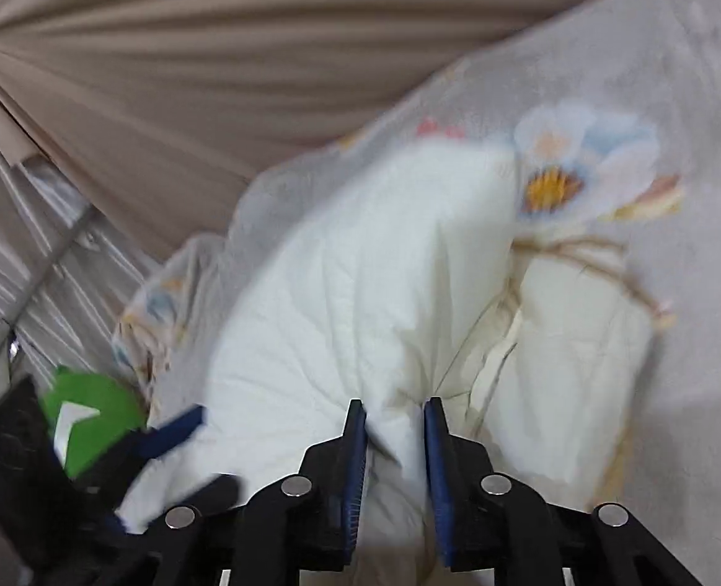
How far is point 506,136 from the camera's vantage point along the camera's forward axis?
31.7cm

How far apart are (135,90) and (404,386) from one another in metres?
0.77

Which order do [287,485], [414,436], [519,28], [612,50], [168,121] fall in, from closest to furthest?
1. [287,485]
2. [414,436]
3. [612,50]
4. [519,28]
5. [168,121]

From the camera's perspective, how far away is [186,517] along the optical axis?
6.2 cm

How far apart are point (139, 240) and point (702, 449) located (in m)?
1.09

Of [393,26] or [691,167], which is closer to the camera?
[691,167]

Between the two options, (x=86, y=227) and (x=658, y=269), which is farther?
(x=86, y=227)

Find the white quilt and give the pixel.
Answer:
[346,298]

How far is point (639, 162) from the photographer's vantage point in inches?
8.12

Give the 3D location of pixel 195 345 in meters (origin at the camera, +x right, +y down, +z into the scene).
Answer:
(-0.339, 0.101, 0.722)

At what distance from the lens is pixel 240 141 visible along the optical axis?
2.221ft

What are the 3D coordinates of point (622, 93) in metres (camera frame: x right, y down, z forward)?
(0.219, -0.179, 0.237)

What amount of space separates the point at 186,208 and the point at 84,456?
0.61 m

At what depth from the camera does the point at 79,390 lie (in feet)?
2.05

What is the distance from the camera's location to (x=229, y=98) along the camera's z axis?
57.8 centimetres

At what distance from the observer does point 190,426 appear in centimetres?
22.6

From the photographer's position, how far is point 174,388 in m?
0.68

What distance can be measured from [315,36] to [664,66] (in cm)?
44.5
